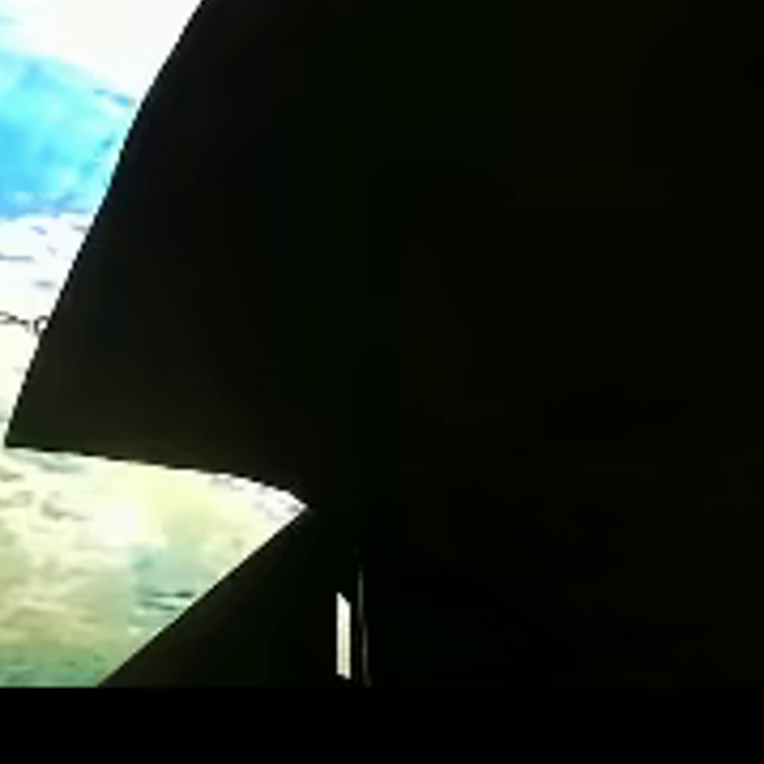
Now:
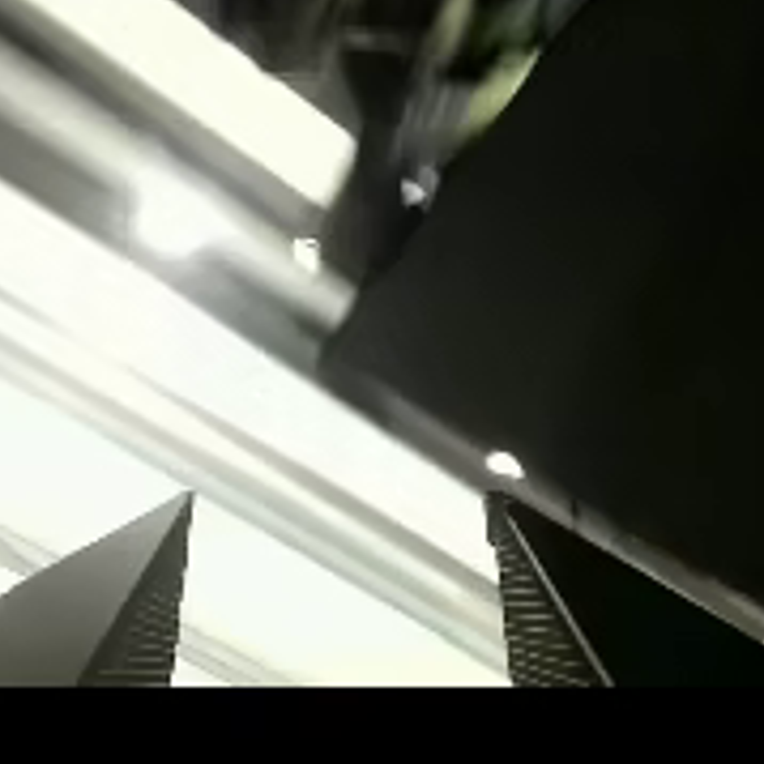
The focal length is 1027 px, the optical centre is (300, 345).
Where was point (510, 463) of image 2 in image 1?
out of view
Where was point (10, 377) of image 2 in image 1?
out of view
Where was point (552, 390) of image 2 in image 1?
out of view
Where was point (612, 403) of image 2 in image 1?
out of view
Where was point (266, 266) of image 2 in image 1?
out of view
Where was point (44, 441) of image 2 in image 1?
out of view
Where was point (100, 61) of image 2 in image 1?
out of view
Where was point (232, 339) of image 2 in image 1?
out of view
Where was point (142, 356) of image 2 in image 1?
out of view
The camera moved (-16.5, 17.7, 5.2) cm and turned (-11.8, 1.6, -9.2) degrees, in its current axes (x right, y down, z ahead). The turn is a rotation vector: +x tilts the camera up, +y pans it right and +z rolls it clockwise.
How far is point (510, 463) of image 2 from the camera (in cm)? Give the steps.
Same point in image 1: out of view, so can't triangulate
Depth by eye: about 30.6 cm
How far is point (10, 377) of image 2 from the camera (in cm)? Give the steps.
Same point in image 1: out of view, so can't triangulate
Depth by eye: about 30.0 cm
